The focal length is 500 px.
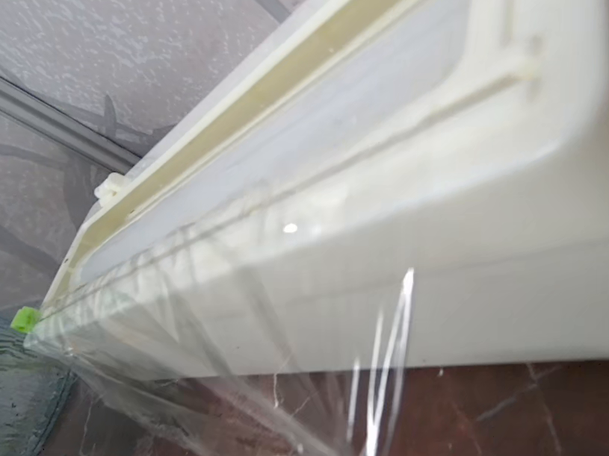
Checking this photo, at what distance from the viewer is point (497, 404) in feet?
0.433

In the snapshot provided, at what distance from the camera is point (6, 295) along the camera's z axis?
0.668 meters

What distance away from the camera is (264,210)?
113mm

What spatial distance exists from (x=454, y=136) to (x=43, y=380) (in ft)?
1.770

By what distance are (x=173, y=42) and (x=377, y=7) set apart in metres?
0.462

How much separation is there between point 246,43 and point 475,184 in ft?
1.615

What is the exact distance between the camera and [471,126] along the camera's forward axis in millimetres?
66

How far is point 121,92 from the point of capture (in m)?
0.646

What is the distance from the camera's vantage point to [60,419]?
0.491 meters

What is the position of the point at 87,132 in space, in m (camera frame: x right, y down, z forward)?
(-0.298, -0.127, 0.731)

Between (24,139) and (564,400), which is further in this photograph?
(24,139)

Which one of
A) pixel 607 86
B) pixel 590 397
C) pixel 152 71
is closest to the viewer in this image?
pixel 607 86

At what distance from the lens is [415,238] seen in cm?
8.0

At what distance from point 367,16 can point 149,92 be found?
0.547 m

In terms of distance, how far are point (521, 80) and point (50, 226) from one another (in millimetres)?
742

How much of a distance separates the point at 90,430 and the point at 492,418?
0.356 m

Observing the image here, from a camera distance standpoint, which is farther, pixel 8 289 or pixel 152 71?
pixel 8 289

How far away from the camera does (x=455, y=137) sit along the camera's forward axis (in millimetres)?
68

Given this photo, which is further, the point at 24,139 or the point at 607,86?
the point at 24,139

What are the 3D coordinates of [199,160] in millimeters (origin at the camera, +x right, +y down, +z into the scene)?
(-46, -29, 228)

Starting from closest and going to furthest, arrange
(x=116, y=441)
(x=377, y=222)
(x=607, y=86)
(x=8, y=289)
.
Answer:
(x=607, y=86)
(x=377, y=222)
(x=116, y=441)
(x=8, y=289)

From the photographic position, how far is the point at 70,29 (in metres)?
0.572

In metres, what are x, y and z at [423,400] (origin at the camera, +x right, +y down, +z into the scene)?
(0.037, 0.048, 0.153)
